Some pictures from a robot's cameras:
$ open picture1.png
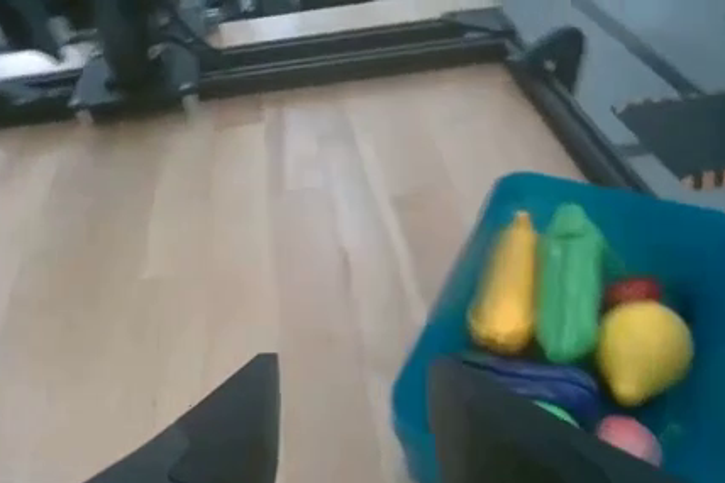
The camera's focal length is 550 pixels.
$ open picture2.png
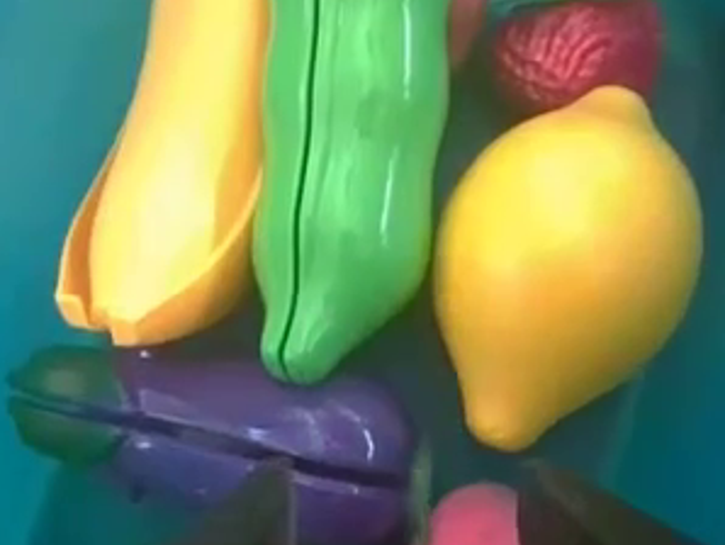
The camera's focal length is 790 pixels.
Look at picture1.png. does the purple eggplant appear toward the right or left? Right.
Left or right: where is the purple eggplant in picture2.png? Left.
